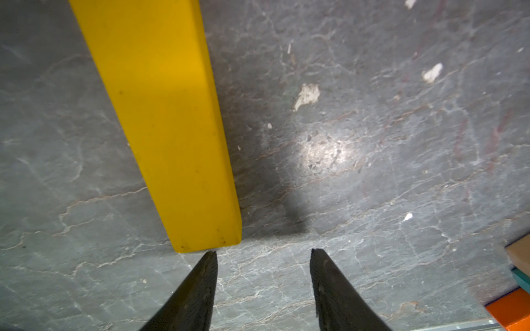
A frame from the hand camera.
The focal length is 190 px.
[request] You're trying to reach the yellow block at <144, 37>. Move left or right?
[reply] Left.
